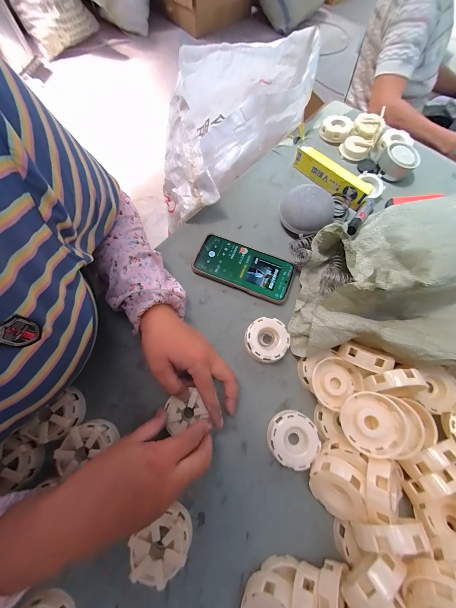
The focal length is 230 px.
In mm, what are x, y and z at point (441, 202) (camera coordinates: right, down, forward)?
(359, -171, 384)

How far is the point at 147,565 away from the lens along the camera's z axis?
246 mm

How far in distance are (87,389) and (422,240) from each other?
0.50 metres

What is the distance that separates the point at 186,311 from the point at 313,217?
0.867 feet

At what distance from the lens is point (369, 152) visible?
0.49m

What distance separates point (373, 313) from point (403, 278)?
0.09m

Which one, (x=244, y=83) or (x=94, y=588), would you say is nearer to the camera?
(x=94, y=588)

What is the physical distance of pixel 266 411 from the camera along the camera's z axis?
0.32m

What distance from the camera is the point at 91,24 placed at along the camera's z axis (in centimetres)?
174.4

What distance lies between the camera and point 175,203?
0.55 meters

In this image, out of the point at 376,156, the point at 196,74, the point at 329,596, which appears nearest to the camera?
the point at 329,596

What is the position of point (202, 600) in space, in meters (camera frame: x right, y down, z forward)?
(-0.028, 0.335, 0.258)

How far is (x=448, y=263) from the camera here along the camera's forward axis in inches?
10.88

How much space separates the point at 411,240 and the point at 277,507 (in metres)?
0.40

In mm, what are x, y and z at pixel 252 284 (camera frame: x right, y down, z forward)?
(40, -32, 376)

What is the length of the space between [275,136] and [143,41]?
2.29 meters

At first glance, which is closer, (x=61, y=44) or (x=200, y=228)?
(x=200, y=228)

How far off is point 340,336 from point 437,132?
779 mm

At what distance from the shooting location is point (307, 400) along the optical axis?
12.95 inches

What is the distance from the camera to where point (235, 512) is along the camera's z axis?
11.32 inches

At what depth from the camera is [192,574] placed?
265 millimetres

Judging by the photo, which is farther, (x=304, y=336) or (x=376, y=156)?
(x=376, y=156)

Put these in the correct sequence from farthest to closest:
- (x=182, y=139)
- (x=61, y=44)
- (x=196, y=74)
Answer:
(x=61, y=44) > (x=196, y=74) > (x=182, y=139)
